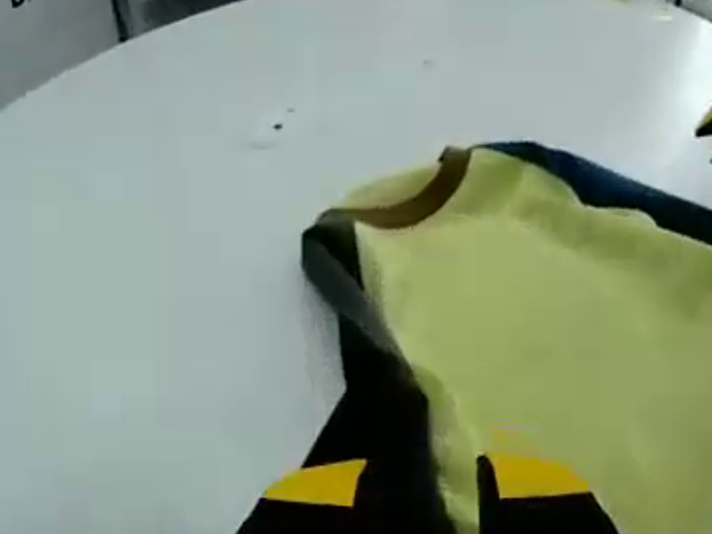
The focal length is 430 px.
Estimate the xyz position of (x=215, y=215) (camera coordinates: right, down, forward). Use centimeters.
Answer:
(-11.0, -3.9, 31.9)

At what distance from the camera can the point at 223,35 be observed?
2.069ft

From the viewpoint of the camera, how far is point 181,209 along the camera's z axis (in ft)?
1.070

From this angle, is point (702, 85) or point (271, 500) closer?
point (271, 500)

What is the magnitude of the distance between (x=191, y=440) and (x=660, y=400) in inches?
10.53

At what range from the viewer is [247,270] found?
28.1 centimetres

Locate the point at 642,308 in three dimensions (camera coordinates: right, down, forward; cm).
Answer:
(19.1, 2.9, 23.9)

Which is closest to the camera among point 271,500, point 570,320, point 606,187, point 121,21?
point 271,500

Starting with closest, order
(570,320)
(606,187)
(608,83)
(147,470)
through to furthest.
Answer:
(147,470), (570,320), (606,187), (608,83)

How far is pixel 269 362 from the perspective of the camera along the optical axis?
0.235 metres

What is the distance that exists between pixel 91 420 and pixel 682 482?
342 mm

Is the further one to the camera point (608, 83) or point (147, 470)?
point (608, 83)

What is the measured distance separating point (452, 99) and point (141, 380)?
0.396 m

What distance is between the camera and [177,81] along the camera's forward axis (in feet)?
1.674

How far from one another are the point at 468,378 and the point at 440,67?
42.1 cm

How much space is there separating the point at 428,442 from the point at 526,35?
2.252 ft

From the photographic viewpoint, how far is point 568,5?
2.694ft

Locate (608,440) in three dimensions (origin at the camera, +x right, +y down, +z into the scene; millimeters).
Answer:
(132, 95, 185)

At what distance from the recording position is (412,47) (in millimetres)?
544

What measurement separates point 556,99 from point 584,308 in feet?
1.032

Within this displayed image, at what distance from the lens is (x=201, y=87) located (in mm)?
486

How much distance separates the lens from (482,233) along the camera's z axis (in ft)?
0.934

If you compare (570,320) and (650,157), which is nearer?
(570,320)
